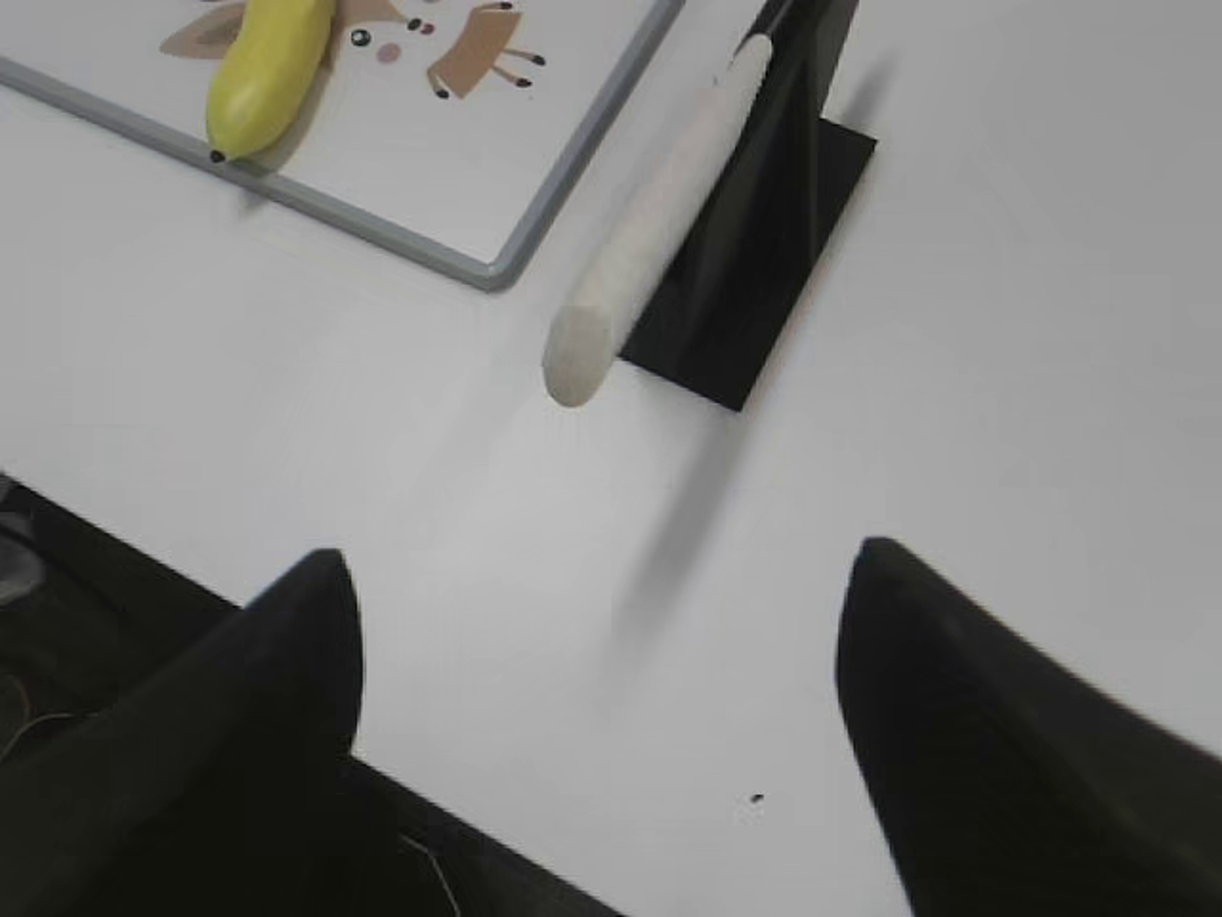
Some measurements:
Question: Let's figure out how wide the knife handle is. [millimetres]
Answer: 18 millimetres or so.

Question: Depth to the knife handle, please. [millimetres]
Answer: That's 251 millimetres.

